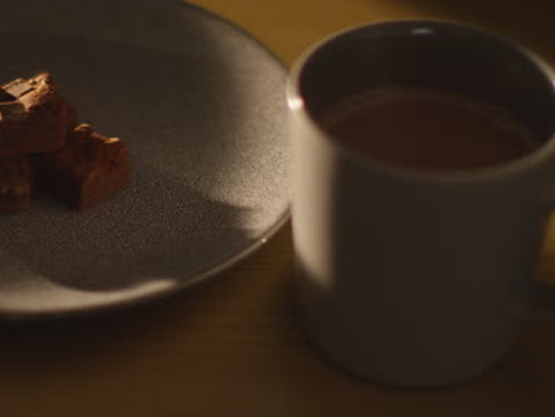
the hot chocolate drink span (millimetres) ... 69
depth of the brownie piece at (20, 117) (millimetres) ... 540
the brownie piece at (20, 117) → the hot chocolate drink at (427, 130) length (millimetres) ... 146
